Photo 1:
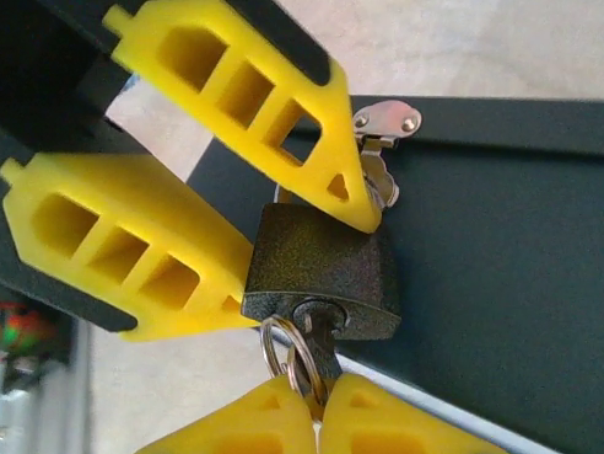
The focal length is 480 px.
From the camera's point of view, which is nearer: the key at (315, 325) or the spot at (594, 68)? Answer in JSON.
{"result": "key at (315, 325)"}
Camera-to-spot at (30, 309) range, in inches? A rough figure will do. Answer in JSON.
{"result_in": 16}
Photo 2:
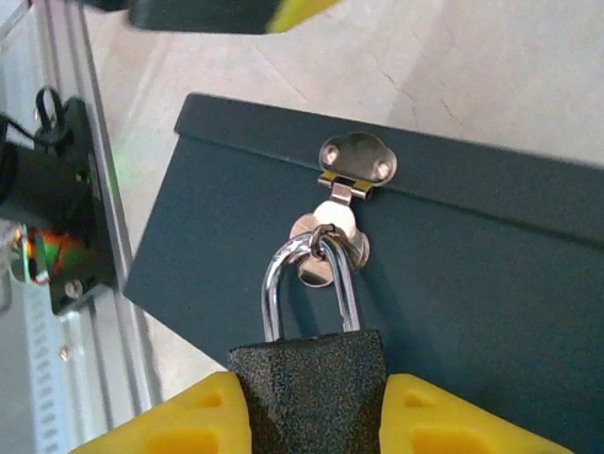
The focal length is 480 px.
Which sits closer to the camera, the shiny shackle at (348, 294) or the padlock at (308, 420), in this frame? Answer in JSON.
{"result": "padlock"}
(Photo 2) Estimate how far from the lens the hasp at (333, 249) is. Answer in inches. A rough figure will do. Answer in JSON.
{"result_in": 4}
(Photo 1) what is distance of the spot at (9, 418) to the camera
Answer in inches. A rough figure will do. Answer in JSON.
{"result_in": 15}
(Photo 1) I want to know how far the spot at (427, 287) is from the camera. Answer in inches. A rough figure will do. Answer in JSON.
{"result_in": 4}
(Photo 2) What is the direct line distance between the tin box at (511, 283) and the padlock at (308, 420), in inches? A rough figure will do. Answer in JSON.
{"result_in": 2}
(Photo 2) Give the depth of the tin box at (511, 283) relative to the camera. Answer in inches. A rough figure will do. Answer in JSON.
{"result_in": 4}
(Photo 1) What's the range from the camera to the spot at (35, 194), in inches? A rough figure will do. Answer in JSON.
{"result_in": 3}
